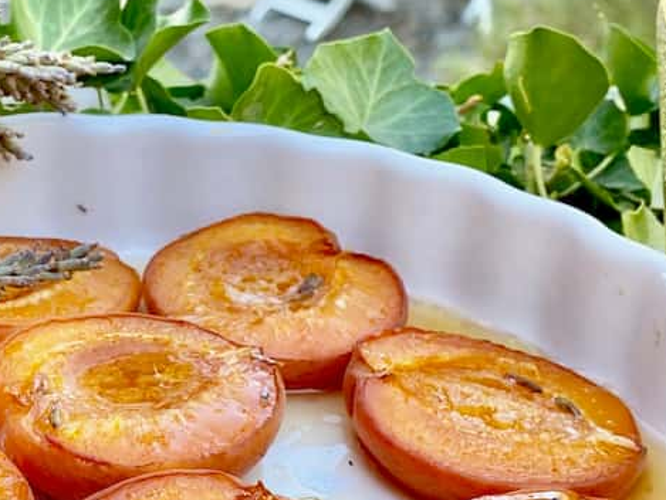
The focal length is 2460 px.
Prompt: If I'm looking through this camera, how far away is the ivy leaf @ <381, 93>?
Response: Its depth is about 63.5 centimeters.

